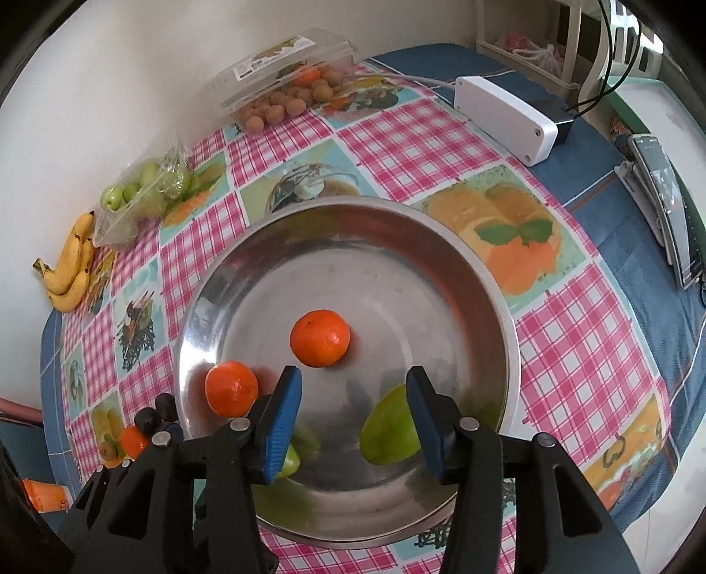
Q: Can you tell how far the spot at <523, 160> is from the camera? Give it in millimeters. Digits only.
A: 189
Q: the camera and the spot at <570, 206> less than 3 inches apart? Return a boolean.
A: false
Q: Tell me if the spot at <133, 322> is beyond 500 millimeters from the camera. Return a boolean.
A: false
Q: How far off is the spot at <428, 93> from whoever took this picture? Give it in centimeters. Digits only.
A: 24.0
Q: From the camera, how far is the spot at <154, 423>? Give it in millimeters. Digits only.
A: 186
